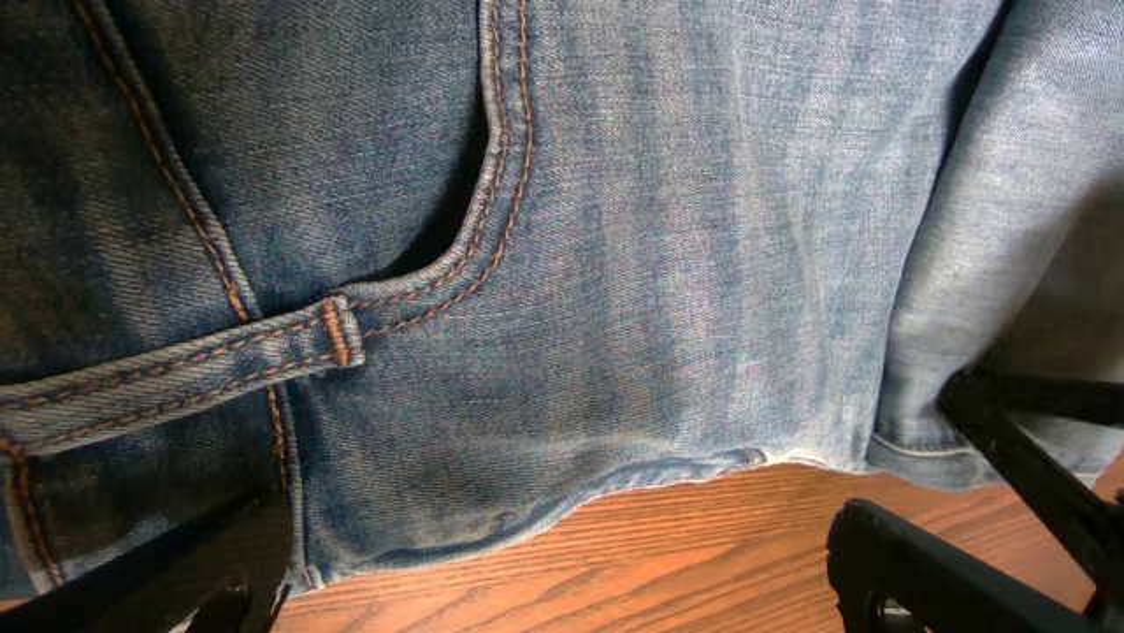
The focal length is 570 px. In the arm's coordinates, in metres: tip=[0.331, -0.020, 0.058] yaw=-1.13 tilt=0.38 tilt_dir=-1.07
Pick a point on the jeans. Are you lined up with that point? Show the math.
Jeans: at (615, 264)
Going straight down, the gripper lands at: (495, 398)
Gap right in the image ≈ 0.030 m
Gap up in the image ≈ 0.027 m
Image right, in the arm's axes = (cos(yaw), sin(yaw)) = (cos(-1.13), sin(-1.13)) = (0.427, -0.904)
Image up, in the arm's axes = (-sin(yaw), cos(yaw)) = (0.904, 0.427)
Move = gap right × image right + gap up × image up = 0.030 × (0.427, -0.904) + 0.027 × (0.904, 0.427) = (0.037, -0.016) m
Target = tip + move = (0.331, -0.020) + (0.037, -0.016) = (0.368, -0.036) m
Length of the move = √(0.037² + (-0.016)²) = 0.040 m
Lined up (within 0.02 m)? 0.040 ≥ 0.02, so no
